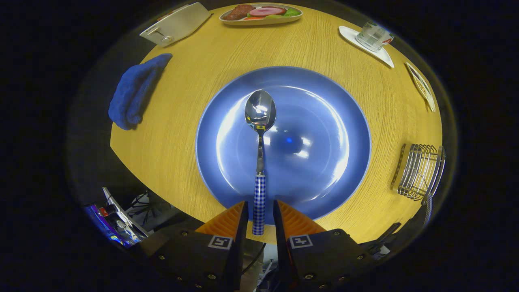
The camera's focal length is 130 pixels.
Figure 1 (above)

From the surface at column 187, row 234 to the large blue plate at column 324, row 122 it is 183 mm.
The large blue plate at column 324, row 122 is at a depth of 144 mm.
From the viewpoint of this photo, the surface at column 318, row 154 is 150 mm away.
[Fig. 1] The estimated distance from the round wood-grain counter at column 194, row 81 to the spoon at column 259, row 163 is 182 mm.
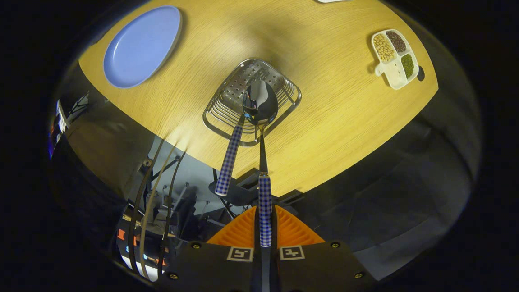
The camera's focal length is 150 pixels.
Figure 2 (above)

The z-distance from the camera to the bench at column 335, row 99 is 243 mm.
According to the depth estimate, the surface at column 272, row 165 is 369 mm from the camera.
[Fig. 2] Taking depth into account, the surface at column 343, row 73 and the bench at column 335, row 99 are 62 mm apart.
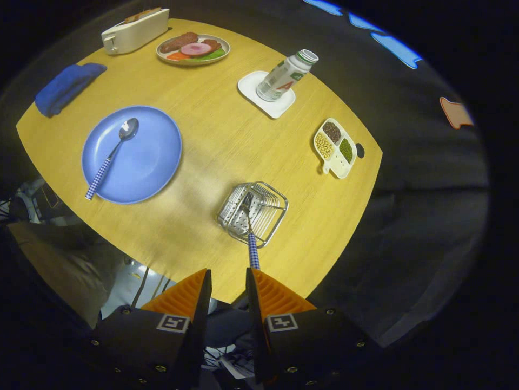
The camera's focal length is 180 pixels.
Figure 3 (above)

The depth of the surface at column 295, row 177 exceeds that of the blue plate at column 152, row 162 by 131 mm.
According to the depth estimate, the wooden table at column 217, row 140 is 333 mm from the camera.
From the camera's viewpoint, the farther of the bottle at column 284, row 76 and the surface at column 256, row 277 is the bottle at column 284, row 76.
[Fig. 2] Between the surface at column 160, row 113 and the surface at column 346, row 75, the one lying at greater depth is the surface at column 160, row 113.
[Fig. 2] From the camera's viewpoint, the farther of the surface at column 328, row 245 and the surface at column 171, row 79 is the surface at column 171, row 79.
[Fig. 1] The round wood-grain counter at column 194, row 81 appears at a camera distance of 166 mm.
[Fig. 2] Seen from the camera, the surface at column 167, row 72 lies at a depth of 192 mm.
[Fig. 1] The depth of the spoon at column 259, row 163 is 150 mm.
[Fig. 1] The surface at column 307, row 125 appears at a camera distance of 148 mm.
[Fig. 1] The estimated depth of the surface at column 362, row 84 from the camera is 134 mm.
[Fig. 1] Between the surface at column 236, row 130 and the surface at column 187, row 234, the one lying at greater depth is the surface at column 236, row 130.
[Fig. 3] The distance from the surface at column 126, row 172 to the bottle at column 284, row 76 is 364 mm.
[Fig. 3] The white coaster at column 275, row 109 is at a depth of 377 mm.
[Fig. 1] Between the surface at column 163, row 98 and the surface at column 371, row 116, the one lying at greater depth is the surface at column 163, row 98.
